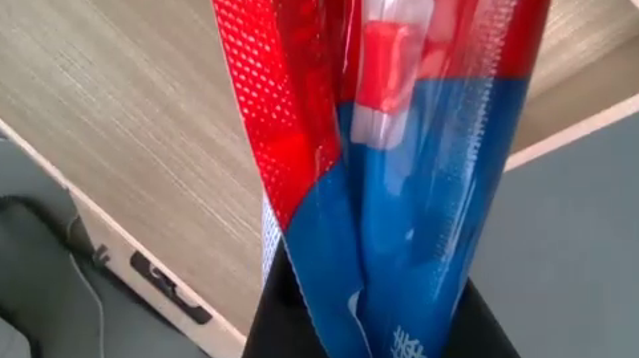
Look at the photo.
**Question:** How far away from the viewer does the surface at (137, 187) sit in cm? Just the number.
**Answer:** 37.8

**Question:** Report the depth value at the surface at (79, 159). Report lengths in cm. Just the number.
**Answer:** 36.7

**Question:** Can you tell me which is farther away, the surface at (39, 271) or the surface at (197, 165)?
**Answer:** surface at (39, 271)

